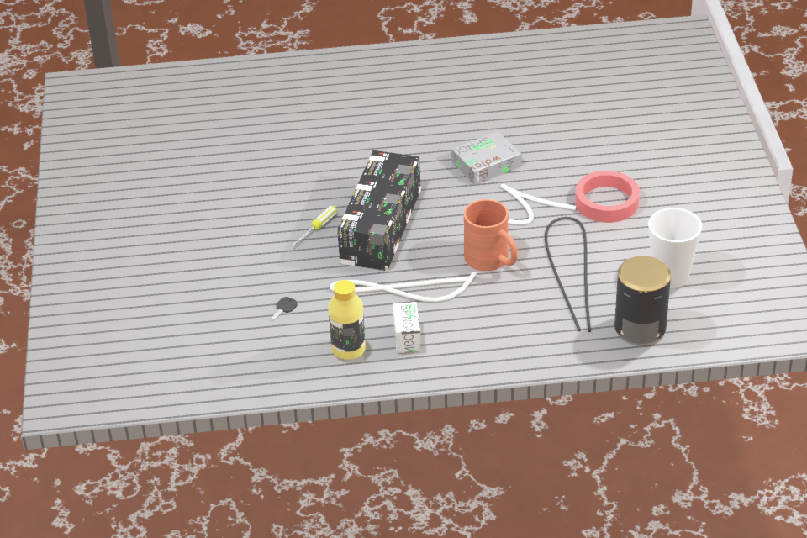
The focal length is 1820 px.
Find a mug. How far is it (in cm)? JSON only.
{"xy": [487, 235], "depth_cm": 267.0}
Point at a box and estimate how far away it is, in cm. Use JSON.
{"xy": [406, 327], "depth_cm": 256.9}
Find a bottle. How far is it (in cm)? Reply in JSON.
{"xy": [346, 321], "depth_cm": 253.5}
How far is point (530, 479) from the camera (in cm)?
351.1
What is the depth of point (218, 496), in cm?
350.4
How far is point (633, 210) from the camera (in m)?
2.798
